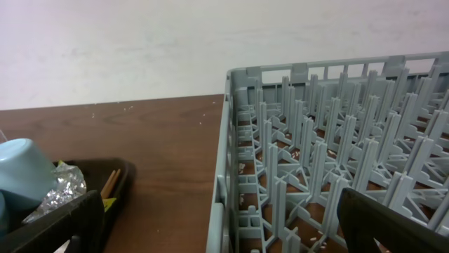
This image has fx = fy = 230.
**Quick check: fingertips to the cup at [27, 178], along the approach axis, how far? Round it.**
7 inches.

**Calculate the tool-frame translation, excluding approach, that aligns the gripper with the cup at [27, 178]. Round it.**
Left: 10 inches; down: 5 inches.

